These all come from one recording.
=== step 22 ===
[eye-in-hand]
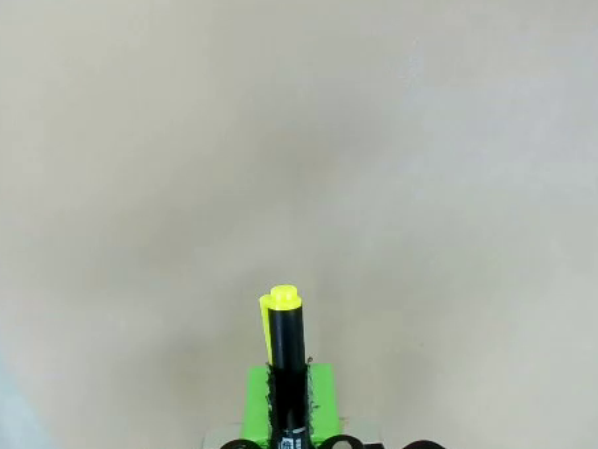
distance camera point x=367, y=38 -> About 0.186 m
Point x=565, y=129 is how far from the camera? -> About 0.185 m
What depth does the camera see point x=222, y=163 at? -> About 0.198 m
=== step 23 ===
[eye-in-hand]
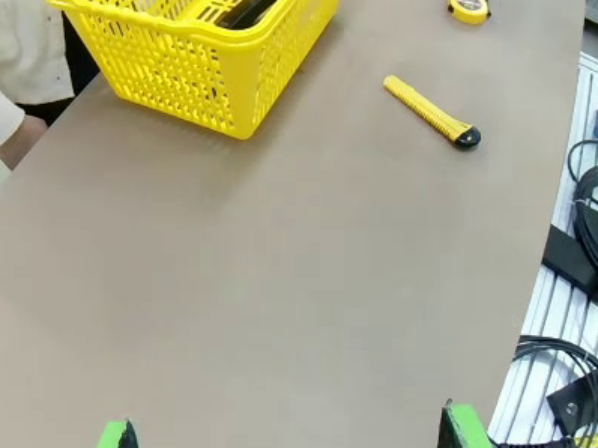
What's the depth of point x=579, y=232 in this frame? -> About 0.732 m
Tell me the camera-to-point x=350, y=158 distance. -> About 0.614 m
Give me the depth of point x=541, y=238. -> About 0.572 m
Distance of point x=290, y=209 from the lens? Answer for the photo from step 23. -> About 0.576 m
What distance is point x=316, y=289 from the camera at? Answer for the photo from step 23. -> About 0.531 m
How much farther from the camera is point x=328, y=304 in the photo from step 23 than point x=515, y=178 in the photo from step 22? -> 0.333 m
